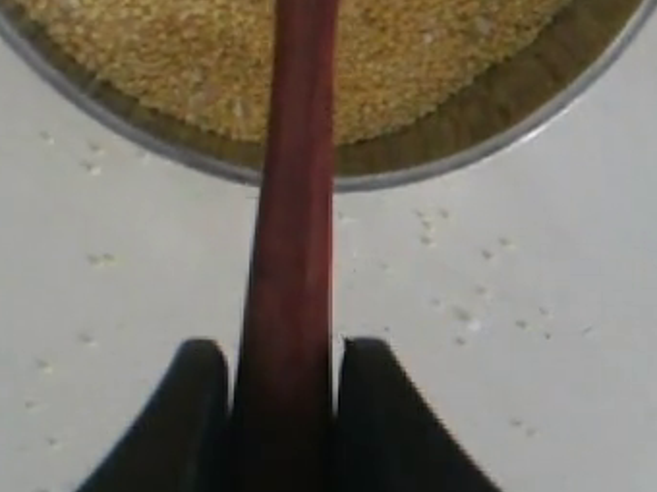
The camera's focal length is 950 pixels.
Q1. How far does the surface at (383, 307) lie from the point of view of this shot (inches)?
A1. 9.5 in

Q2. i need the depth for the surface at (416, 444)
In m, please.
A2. 0.093 m

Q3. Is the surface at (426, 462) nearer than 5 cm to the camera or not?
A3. No

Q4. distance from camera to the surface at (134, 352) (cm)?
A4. 23.0 cm

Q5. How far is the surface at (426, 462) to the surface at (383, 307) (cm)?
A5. 15.0 cm

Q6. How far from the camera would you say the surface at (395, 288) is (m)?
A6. 0.240 m

